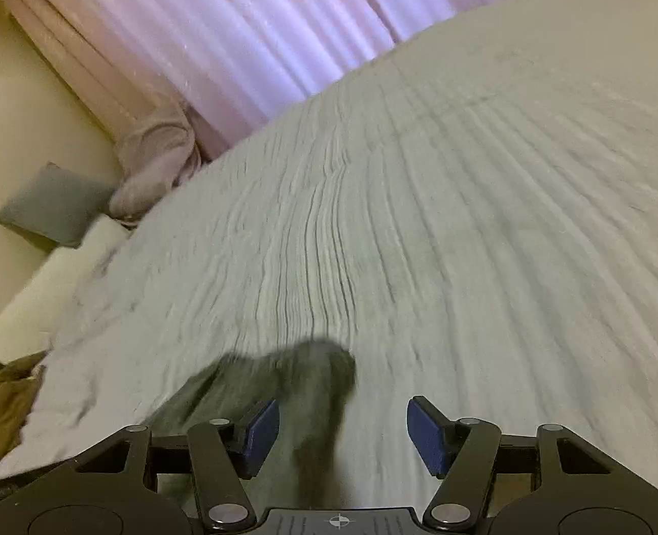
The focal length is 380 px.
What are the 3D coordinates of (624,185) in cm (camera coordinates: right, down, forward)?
(19.1, -6.1, 18.8)

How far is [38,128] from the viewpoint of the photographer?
1.393 meters

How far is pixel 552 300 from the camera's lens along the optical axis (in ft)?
0.558

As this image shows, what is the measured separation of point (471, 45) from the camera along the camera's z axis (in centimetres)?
59.0

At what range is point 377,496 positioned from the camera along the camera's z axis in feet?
0.471

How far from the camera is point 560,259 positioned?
185 mm

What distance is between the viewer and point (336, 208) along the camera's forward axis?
392 mm

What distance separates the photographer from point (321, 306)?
0.286 m

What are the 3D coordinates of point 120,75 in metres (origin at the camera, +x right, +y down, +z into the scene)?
(-1.037, -0.998, 1.526)

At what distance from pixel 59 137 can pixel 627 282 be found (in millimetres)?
2151

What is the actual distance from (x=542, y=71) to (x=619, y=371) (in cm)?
39.5

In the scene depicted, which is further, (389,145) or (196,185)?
(196,185)

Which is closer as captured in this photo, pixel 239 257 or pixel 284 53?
pixel 239 257

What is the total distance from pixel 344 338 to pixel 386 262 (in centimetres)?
7.0

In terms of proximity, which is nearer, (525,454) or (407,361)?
(525,454)

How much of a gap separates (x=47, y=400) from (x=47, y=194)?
1.132 m

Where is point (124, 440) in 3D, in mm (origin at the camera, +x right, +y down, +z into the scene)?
(-51, 41, 77)

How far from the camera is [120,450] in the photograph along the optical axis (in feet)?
0.246

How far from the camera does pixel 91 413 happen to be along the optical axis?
16.37 inches

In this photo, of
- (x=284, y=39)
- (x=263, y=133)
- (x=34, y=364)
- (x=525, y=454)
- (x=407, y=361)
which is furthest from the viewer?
(x=284, y=39)

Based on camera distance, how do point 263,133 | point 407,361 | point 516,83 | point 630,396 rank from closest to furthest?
point 630,396 < point 407,361 < point 516,83 < point 263,133

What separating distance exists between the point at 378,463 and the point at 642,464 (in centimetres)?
11.6

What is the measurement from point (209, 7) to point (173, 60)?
11.99 inches
